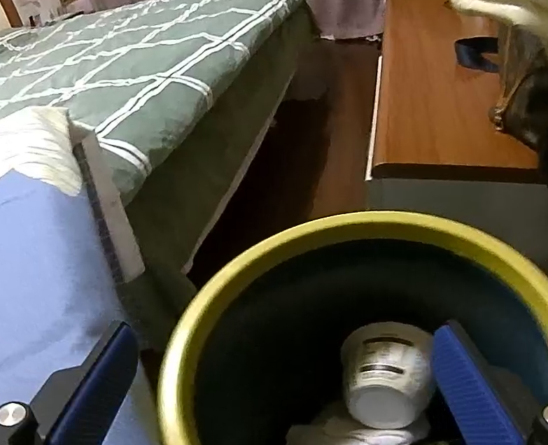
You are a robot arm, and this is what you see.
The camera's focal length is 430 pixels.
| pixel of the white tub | <385, 373> |
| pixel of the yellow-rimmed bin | <217, 288> |
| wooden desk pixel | <435, 93> |
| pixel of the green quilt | <92, 65> |
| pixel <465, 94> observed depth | 0.69 m. |
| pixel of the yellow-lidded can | No yellow-lidded can visible. |
